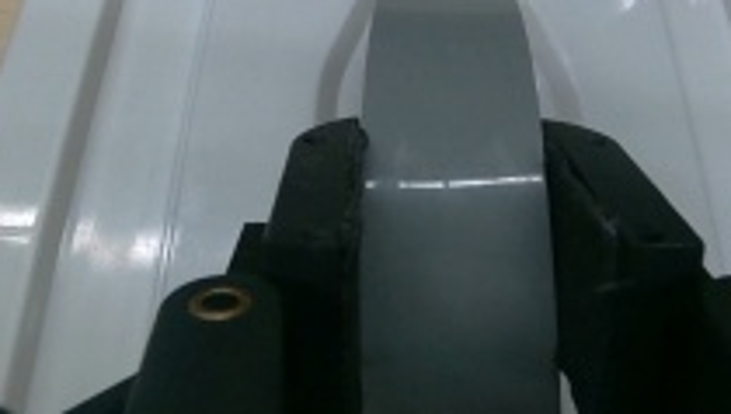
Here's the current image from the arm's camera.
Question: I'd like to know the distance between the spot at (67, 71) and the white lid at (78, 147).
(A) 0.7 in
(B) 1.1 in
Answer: (A)

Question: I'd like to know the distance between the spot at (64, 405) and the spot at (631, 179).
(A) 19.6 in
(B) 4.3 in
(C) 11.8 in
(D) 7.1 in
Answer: (B)

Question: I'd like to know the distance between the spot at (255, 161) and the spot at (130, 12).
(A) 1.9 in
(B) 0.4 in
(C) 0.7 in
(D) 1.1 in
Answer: (A)

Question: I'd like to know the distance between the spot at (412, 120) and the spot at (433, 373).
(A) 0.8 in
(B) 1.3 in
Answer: (B)

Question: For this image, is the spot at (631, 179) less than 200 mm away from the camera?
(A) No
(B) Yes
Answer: (B)

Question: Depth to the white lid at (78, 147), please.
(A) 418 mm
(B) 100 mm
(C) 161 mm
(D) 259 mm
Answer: (C)

